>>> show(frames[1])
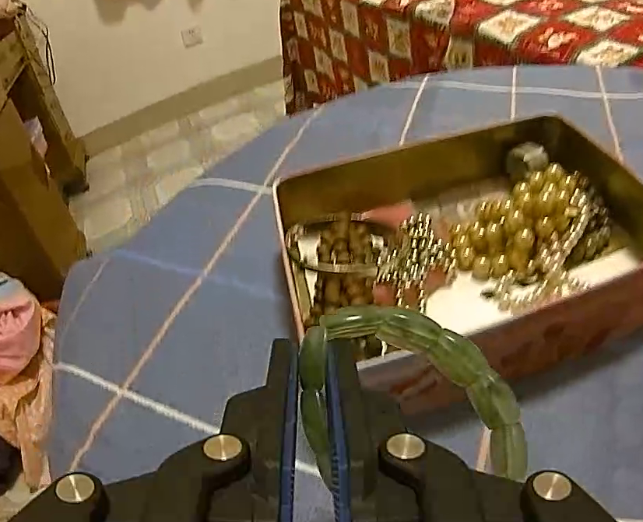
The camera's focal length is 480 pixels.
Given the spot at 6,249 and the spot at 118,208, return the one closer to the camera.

the spot at 6,249

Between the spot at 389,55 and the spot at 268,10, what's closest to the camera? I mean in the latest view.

the spot at 389,55

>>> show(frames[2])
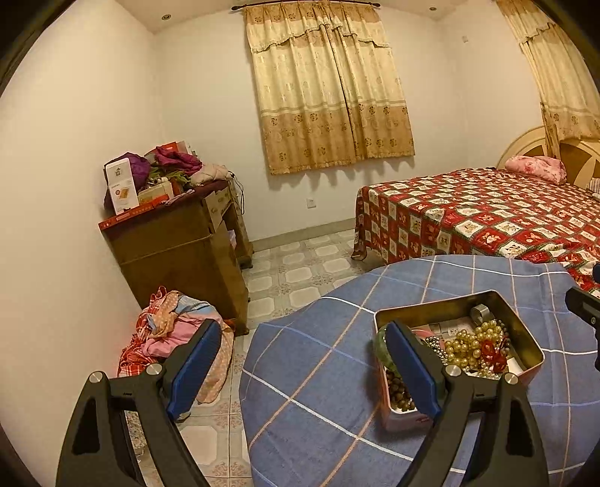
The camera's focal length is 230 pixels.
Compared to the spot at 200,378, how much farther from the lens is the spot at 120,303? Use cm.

82 cm

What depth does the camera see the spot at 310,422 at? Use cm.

20 cm

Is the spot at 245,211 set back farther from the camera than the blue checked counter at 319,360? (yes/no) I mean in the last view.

yes

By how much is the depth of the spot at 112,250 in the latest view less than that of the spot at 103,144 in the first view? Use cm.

115 cm

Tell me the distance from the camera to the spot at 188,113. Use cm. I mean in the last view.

166 cm

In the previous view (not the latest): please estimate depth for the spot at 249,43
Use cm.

214 cm

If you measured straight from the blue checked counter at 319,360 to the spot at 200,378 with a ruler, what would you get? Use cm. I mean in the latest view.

22 cm

